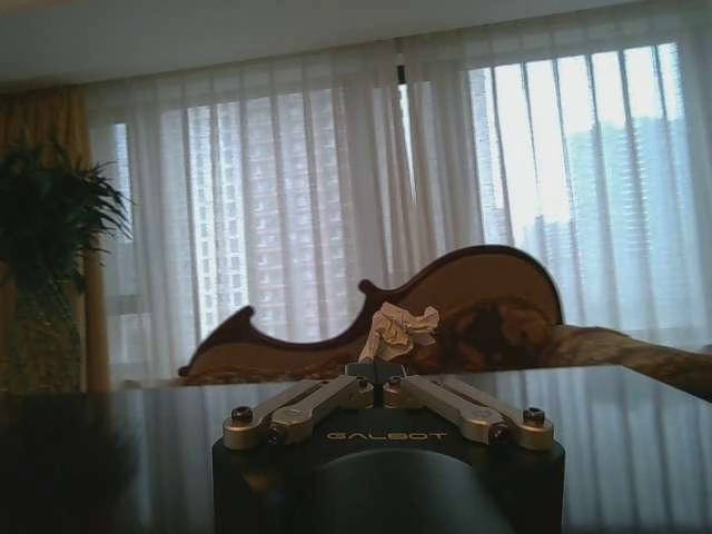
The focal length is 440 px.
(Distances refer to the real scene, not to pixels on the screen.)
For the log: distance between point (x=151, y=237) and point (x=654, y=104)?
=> 303.2 centimetres
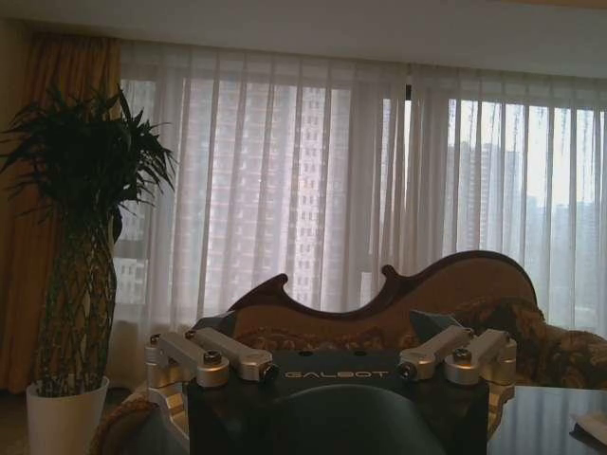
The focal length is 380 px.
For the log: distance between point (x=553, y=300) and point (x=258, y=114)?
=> 244.8 centimetres
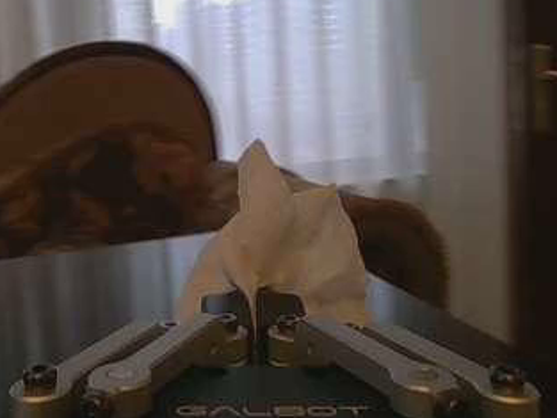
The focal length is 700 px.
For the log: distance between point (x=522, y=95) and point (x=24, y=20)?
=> 163.4 centimetres
